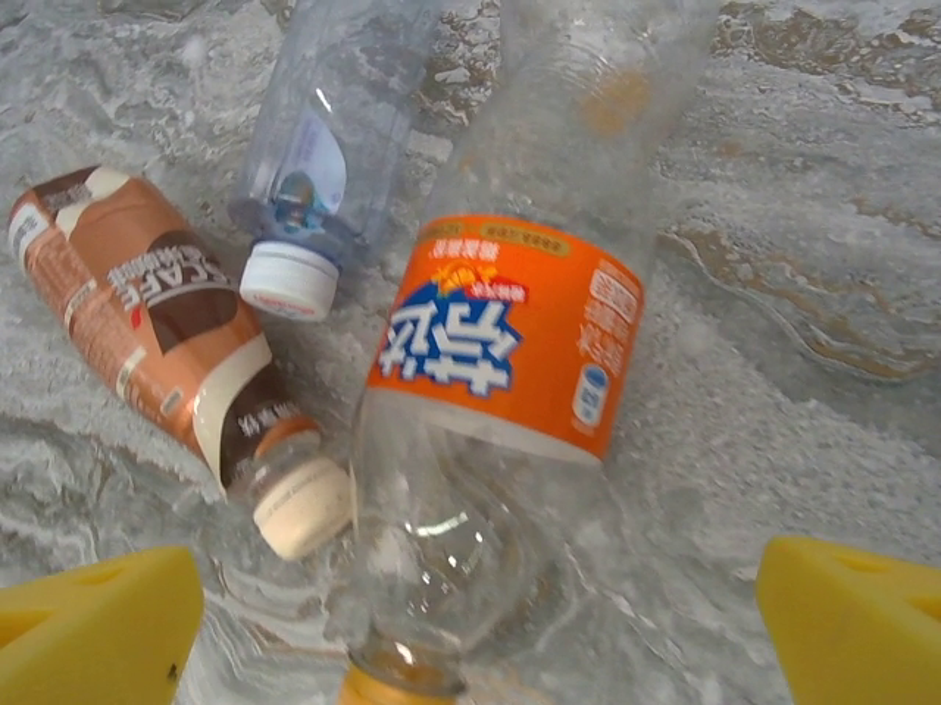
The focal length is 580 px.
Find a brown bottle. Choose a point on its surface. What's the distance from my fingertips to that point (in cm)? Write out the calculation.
Where the fingertips would meet: at (478, 570), depth ≈ 9.3 cm
Brown bottle: at (138, 293), depth ≈ 18.9 cm
Ahead = object depth - fingertip depth = 18.9 - 9.3 = 9.6 cm
Right of the fingertips ≈ -11.2 cm
Down from the fingertips ≈ -5.5 cm
Total distance = sqrt(ahead^2 + right^2 + down^2) = sqrt(9.6^2 + (-11.2)^2 + (-5.5)^2) = 15.7 cm
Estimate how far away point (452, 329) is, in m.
0.14
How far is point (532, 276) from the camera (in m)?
0.14
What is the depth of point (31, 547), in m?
0.24
